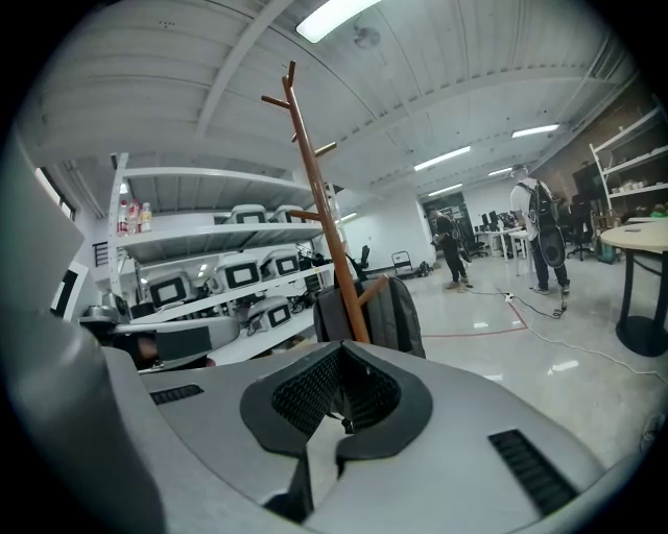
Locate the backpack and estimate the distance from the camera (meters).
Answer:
[391, 313], 0.354 meters

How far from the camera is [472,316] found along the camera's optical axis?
1471mm

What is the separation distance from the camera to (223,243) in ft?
3.731

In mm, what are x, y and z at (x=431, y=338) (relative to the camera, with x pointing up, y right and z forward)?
(-757, 960, 1418)

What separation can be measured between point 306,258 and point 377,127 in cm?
205.7

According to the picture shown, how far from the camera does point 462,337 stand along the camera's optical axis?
121.7cm

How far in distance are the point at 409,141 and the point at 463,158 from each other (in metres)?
1.959

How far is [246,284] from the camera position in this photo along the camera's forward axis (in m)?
0.984

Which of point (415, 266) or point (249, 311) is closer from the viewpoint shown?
point (249, 311)

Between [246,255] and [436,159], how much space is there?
339.7 cm

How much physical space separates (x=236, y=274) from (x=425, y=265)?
14.630 feet

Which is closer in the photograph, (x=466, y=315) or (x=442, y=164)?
(x=466, y=315)

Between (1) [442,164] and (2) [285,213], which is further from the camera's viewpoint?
(1) [442,164]

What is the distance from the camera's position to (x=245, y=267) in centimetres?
100.3

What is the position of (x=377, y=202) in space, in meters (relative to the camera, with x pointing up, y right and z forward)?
(2.020, 1.218, 4.768)

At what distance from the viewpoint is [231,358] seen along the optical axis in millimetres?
761

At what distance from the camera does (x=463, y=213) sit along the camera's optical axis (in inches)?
160.96

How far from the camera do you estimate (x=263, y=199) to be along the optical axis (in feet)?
4.715
